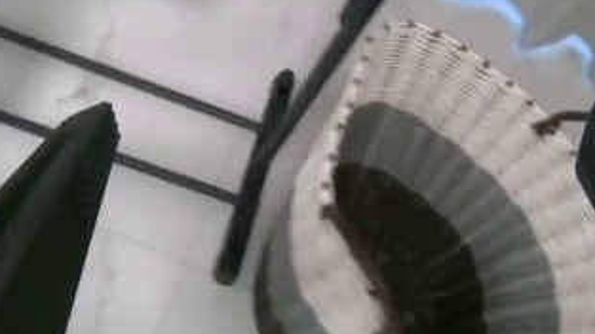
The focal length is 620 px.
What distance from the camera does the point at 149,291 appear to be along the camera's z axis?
96.2 cm

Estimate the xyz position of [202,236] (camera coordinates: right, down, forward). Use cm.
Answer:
(-15.6, 11.2, 101.8)

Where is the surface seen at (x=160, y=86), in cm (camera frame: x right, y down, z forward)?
(-24.0, -14.3, 108.1)

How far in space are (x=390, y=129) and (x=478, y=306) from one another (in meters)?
0.30

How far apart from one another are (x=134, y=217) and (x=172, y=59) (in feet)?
0.98

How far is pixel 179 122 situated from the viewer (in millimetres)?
1071

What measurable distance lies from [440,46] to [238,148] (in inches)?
17.88

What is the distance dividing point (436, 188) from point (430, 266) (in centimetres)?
15.1

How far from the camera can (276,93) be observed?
3.684 feet

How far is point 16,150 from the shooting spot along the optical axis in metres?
0.97

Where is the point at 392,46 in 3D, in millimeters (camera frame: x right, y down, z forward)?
(114, -147, 742)

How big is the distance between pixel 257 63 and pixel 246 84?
5.3cm

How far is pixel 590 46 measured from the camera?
137.7 cm

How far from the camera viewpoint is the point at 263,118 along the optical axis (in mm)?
1117

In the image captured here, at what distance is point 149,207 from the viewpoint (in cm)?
100.9

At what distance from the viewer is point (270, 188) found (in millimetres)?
1071

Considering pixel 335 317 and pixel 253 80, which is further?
pixel 253 80

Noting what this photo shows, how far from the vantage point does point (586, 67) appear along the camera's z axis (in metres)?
1.40

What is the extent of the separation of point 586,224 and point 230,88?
647mm
